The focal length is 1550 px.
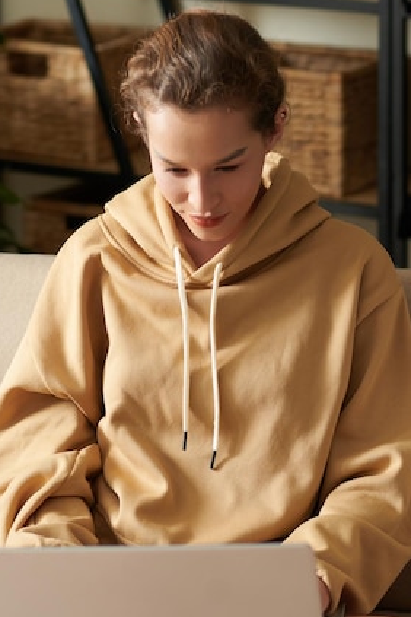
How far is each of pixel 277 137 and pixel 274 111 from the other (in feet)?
0.14

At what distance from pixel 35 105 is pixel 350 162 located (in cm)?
79

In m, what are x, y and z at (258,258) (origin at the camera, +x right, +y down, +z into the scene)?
(0.06, -0.06, 1.87)

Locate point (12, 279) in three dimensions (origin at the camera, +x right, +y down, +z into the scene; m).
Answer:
(-0.26, -0.04, 2.08)

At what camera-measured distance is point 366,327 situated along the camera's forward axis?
1.86m

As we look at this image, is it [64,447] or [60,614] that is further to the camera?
[64,447]

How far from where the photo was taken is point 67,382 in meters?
1.88

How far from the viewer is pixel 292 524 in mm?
1808

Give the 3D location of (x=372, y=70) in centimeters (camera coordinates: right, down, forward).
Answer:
(34, -49, 320)

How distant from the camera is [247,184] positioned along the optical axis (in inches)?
70.4

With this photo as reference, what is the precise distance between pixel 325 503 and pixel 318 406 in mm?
115

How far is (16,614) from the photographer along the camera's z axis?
1.47m

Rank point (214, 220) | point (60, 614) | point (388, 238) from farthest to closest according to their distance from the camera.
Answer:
point (388, 238) > point (214, 220) > point (60, 614)

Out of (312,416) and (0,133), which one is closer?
(312,416)

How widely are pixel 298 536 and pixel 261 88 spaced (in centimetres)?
51

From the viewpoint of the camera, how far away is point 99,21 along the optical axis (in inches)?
150

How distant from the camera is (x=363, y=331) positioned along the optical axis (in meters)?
1.85

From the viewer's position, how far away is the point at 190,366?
6.09 feet

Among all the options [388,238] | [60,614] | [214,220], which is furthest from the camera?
[388,238]

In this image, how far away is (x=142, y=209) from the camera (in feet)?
6.27

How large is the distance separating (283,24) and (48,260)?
1620 mm

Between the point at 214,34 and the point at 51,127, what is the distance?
1.81 metres

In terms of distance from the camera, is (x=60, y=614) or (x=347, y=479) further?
(x=347, y=479)
